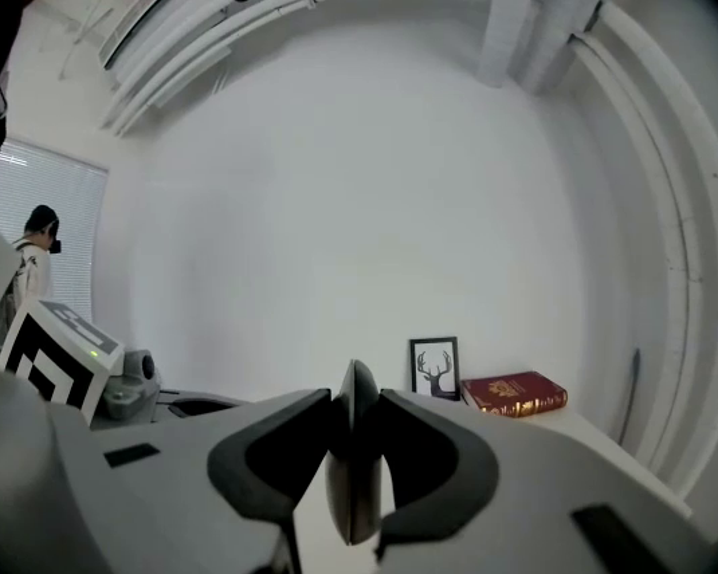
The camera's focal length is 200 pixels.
the spot at pixel (367, 293) camera depth (cm): 67.2
the spot at pixel (274, 384) camera depth (cm): 74.3
the spot at pixel (439, 343) camera depth (cm): 60.1
the spot at pixel (479, 145) camera depth (cm): 59.2
the spot at pixel (494, 318) camera depth (cm): 57.4
the spot at pixel (317, 117) camera depth (cm): 74.1
lens-to-spot at pixel (352, 175) distance (cm): 69.5
Euclidean the spot at pixel (439, 343)–the spot at pixel (274, 384) (cm): 65.4
